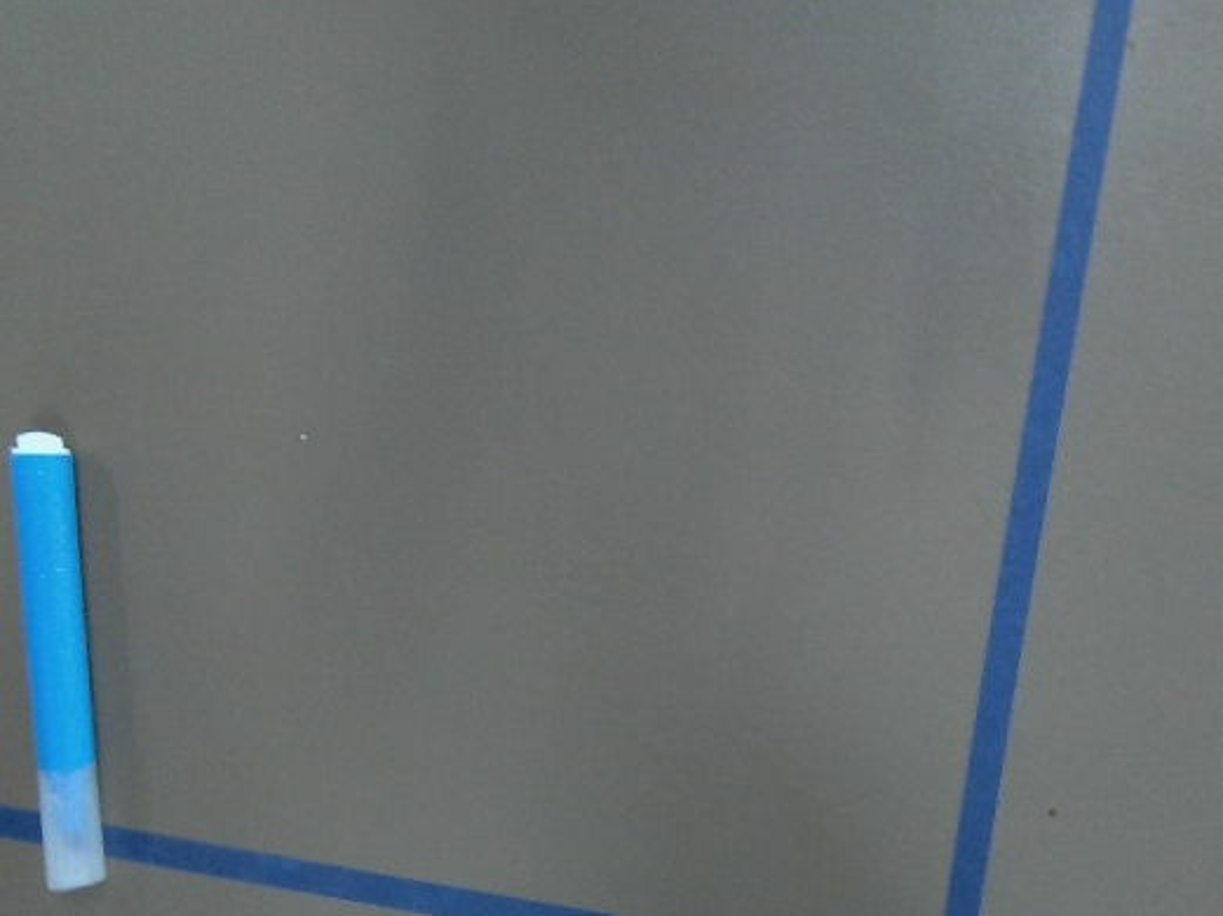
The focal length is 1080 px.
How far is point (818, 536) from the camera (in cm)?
31.6
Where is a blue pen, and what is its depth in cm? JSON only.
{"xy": [38, 459], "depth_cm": 31.6}
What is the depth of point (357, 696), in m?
0.327
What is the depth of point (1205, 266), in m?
0.305
